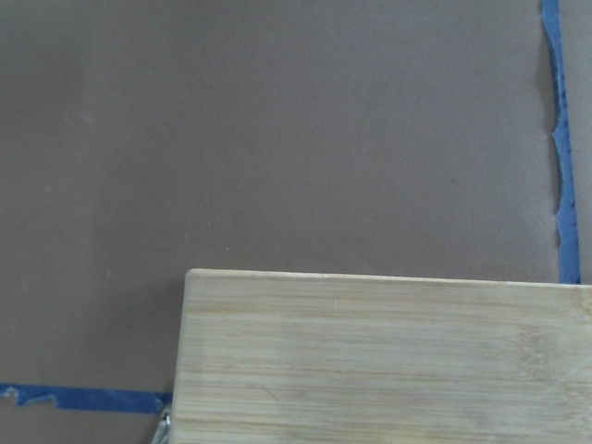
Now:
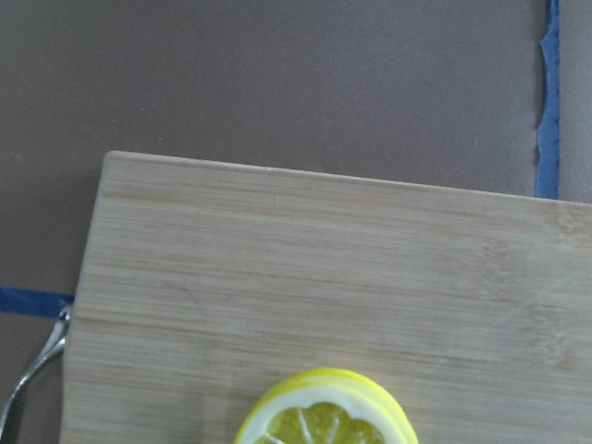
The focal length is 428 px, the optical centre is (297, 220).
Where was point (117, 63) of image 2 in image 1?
[185, 184]
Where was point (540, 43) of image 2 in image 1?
[552, 134]
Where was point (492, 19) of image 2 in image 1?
[507, 117]
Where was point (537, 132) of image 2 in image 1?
[556, 217]
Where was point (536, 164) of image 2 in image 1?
[557, 246]
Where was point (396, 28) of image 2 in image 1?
[422, 132]
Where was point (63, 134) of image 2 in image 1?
[144, 251]
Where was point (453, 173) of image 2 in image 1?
[484, 260]
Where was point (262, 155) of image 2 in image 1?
[315, 257]
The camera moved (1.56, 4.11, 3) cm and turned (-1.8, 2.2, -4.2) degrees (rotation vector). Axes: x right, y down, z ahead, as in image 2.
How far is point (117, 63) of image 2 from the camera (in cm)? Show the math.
Same point in image 1: (185, 184)
Lens distortion: small
Corrected for the turn = (185, 184) rotated by (1.8, -2.2, 4.2) degrees = (170, 161)
Parallax in y = 161 - 63 = 98 px
Pixels from centre = 161 - 220 = -59 px
Depth = (focal length * move down - pixels from centre * move ahead) / parallax = (428 * 4.11 - (-59) * 3) / 98 = (1759.08 - (-177)) / 98 = 1936.08 / 98 = 19.8 cm
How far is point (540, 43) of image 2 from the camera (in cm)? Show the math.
Same point in image 1: (552, 134)
Lens distortion: small
Corrected for the turn = (552, 134) rotated by (1.8, -2.2, 4.2) degrees = (538, 140)
Parallax in y = 140 - 43 = 97 px
Pixels from centre = 140 - 220 = -80 px
Depth = (focal length * move down - pixels from centre * move ahead) / parallax = (428 * 4.11 - (-80) * 3) / 97 = (1759.08 - (-240)) / 97 = 1999.08 / 97 = 20.6 cm
